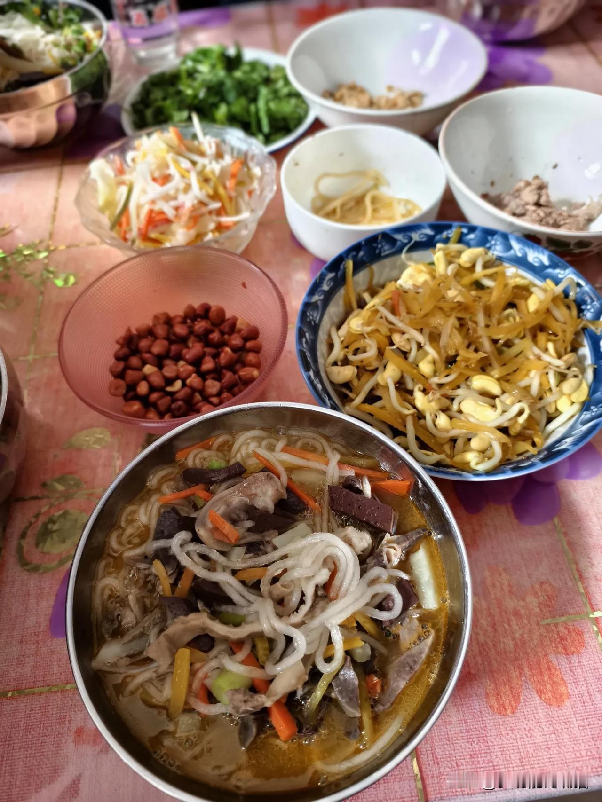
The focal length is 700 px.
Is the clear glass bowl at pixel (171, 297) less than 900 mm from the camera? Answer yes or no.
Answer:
yes
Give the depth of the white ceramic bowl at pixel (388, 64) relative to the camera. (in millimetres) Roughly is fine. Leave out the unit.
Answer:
609
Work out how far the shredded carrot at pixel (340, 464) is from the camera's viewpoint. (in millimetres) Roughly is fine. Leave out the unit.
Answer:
361
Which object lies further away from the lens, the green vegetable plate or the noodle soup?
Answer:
green vegetable plate
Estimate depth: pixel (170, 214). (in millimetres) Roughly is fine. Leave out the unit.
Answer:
477
